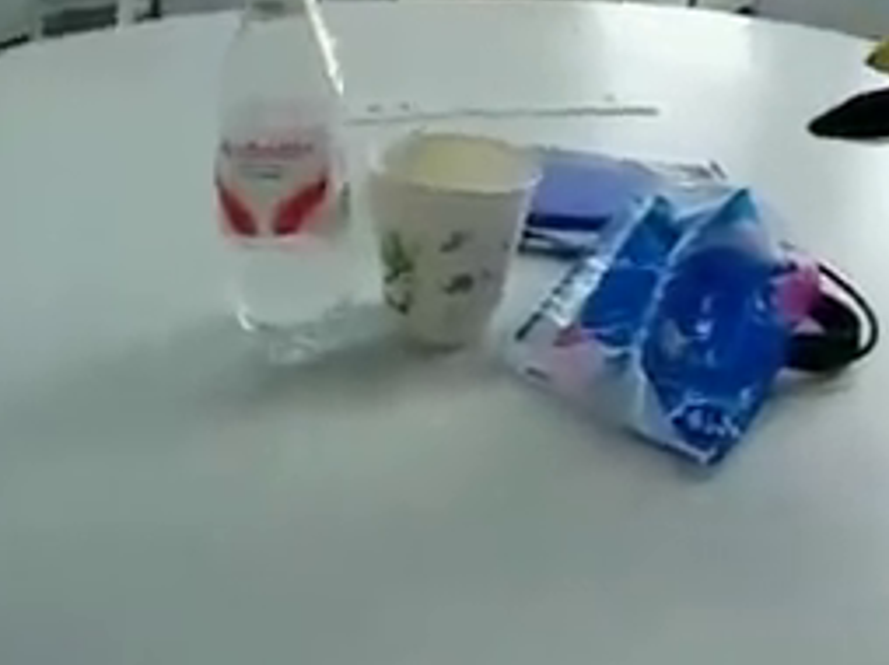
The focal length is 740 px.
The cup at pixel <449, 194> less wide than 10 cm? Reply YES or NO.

YES.

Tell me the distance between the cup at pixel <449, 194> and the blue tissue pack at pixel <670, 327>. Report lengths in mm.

Roughly 112 mm in a straight line.

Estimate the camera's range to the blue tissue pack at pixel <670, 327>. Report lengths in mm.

It's about 313 mm away.

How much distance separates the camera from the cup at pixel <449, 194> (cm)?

27.8 cm from the camera.

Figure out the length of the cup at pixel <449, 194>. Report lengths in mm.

I'd put the cup at pixel <449, 194> at 98 mm.

